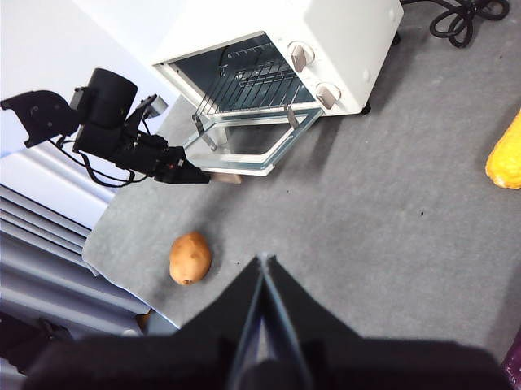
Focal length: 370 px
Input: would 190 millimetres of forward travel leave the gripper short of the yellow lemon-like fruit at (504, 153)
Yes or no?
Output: Yes.
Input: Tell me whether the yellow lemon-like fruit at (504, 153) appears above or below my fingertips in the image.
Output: Above.
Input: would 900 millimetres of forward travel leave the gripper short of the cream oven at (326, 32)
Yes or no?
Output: No.
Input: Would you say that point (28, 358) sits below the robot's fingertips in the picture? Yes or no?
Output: Yes.
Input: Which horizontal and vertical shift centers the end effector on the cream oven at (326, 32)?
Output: Right: 75 millimetres; up: 94 millimetres.
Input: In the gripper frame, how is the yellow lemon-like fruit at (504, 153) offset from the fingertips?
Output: Right: 237 millimetres; down: 23 millimetres; forward: 241 millimetres.
